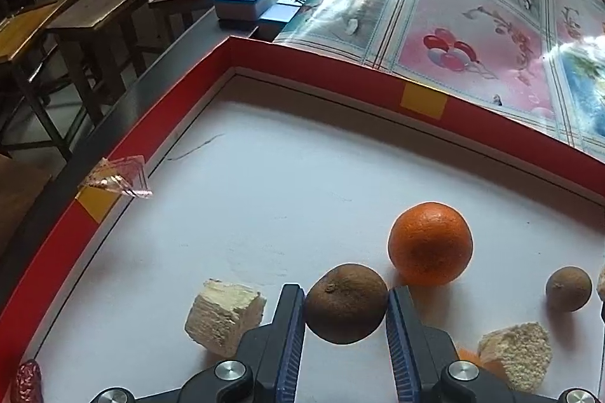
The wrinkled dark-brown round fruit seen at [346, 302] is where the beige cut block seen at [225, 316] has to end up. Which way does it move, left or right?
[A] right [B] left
[A]
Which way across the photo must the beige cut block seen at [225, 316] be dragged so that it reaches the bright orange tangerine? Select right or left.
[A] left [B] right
[B]
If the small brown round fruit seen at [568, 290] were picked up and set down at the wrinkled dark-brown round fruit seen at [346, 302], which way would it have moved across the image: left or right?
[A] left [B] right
[A]
